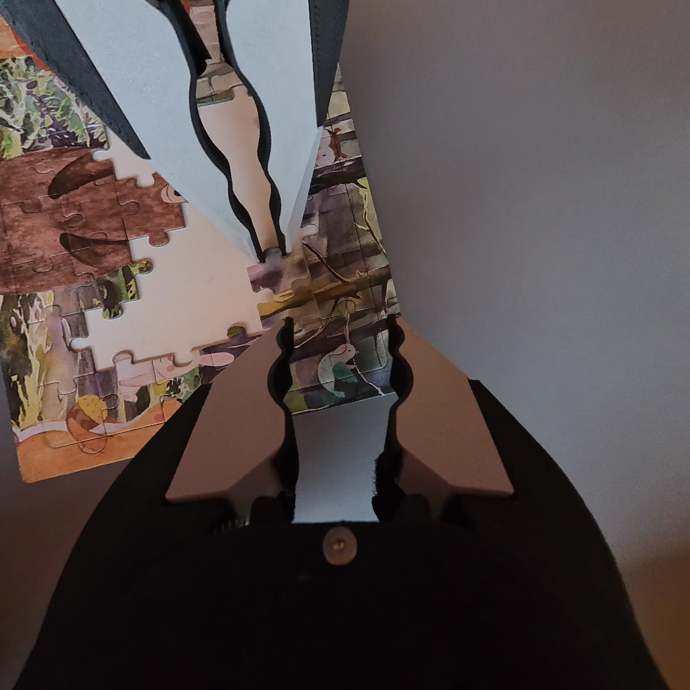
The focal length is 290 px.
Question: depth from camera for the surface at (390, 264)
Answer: 16.6 centimetres or so.

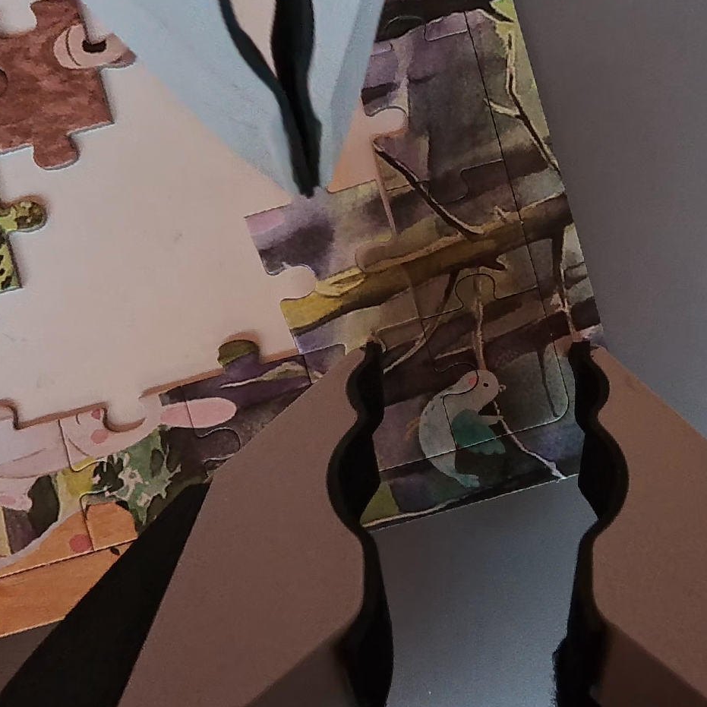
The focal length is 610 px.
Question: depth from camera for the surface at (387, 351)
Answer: 15.9 centimetres or so.

